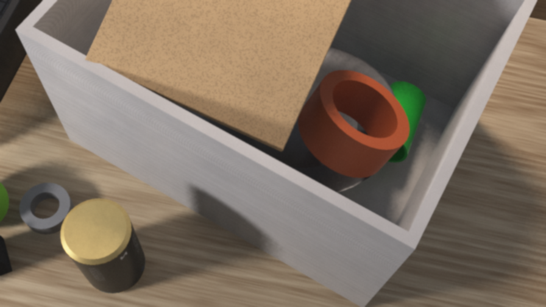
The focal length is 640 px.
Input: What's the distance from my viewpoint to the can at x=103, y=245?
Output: 59.8 cm
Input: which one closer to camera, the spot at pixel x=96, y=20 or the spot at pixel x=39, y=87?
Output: The spot at pixel x=96, y=20
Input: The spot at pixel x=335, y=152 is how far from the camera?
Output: 62.7 cm
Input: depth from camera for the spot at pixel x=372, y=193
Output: 76.8 cm
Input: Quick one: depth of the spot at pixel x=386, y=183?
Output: 77.5 cm
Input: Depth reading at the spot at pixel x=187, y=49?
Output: 57.0 cm
